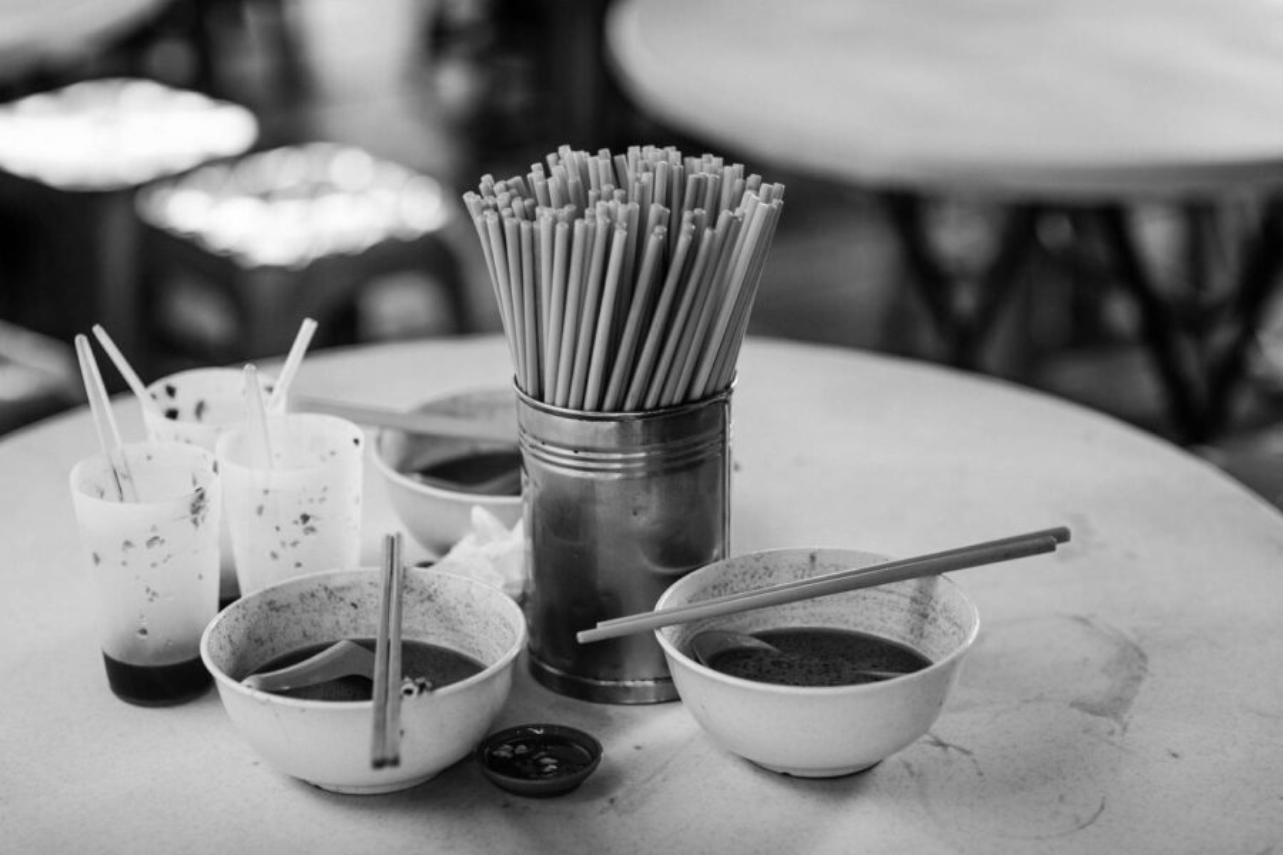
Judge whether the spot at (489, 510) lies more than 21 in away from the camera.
Yes
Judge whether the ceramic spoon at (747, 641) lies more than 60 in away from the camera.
No
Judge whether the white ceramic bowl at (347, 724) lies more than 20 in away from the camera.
Yes
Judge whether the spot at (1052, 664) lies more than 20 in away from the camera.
Yes
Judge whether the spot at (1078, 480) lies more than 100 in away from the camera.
No
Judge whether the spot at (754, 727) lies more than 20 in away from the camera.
Yes
